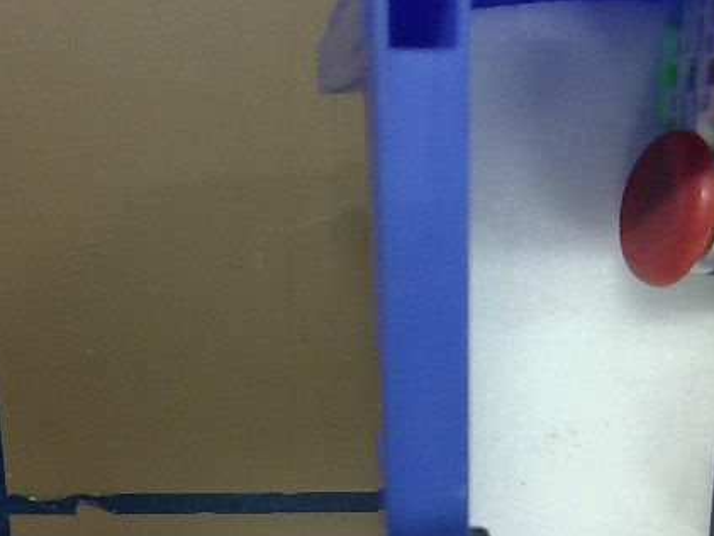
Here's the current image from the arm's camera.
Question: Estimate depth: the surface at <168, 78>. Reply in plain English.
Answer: The surface at <168, 78> sits 31.3 centimetres from the camera.

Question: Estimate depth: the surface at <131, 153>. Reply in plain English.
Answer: The surface at <131, 153> sits 31.8 centimetres from the camera.

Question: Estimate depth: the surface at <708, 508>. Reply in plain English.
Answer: The surface at <708, 508> sits 22.8 centimetres from the camera.

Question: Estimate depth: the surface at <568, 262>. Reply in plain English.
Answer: The surface at <568, 262> sits 21.5 centimetres from the camera.

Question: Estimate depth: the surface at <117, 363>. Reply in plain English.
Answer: The surface at <117, 363> sits 33.4 centimetres from the camera.

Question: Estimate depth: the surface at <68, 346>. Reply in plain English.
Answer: The surface at <68, 346> sits 33.2 centimetres from the camera.

